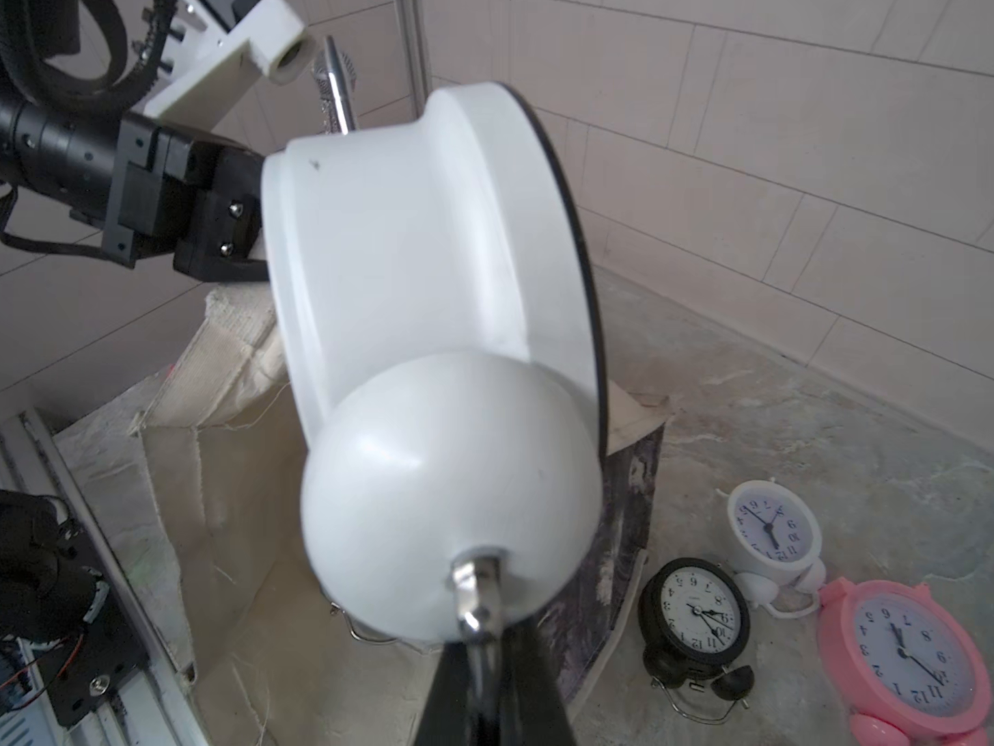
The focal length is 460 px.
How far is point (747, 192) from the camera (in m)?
0.563
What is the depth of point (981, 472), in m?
0.508
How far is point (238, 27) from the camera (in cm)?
22.5
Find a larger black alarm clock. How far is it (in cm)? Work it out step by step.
Pixel: (691, 602)
Opposite edges: (642, 633), (748, 627)
Span in pixels = √((748 - 642)² + (633 - 627)²) = 106 px
Physical span ≈ 8.9 cm
Depth = focal length × physical span / span in pixels = 460 × 8.9 / 106 = 38.6 cm
